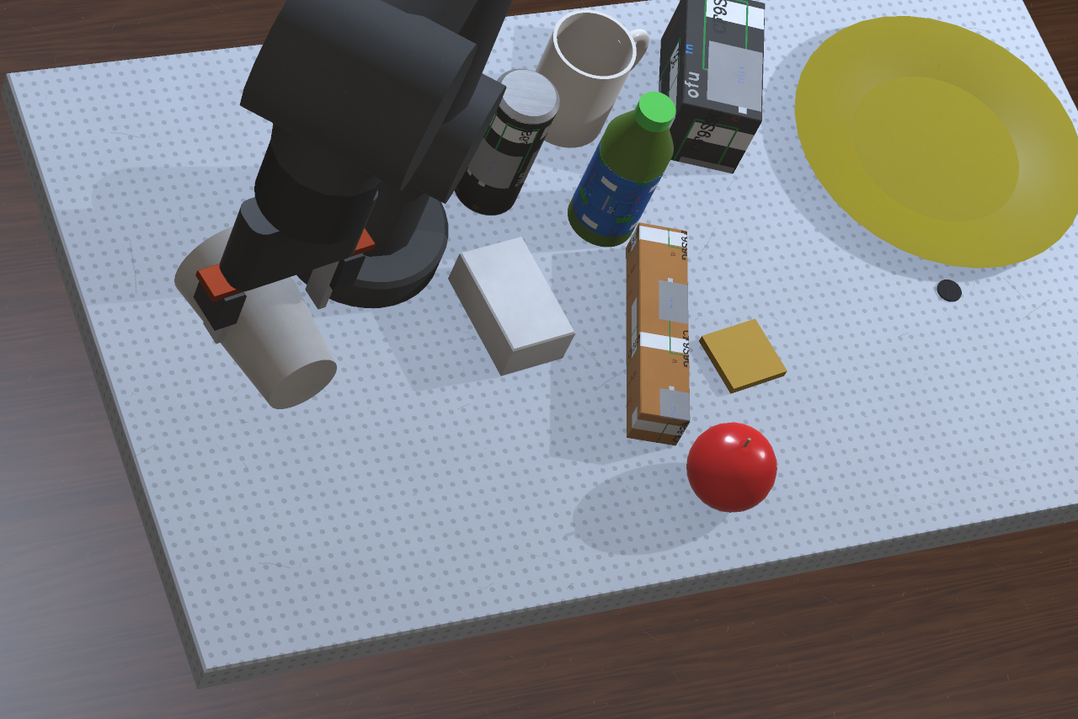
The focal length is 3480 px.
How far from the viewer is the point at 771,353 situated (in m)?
2.80

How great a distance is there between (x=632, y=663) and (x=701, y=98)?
100.9 centimetres

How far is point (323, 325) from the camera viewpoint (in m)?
2.70

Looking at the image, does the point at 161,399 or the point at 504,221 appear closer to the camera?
the point at 161,399

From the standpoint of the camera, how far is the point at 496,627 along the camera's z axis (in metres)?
2.62

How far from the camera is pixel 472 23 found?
244.2cm

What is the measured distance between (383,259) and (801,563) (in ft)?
1.32

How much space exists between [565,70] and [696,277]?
0.657ft

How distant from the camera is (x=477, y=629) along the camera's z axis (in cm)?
261.1

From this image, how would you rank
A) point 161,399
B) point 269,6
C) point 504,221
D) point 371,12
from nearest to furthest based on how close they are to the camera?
point 371,12 < point 161,399 < point 504,221 < point 269,6

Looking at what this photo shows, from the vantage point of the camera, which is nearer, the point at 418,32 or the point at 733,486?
the point at 418,32

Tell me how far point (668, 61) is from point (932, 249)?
0.27 metres

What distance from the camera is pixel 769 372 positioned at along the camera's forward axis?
2.79m

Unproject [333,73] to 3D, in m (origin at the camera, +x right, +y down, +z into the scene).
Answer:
(-0.122, -0.170, 2.066)

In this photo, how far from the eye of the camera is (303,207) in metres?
2.16

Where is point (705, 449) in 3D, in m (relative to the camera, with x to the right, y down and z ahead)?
(0.128, 0.069, 2.673)

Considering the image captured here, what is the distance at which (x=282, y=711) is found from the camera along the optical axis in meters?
3.54
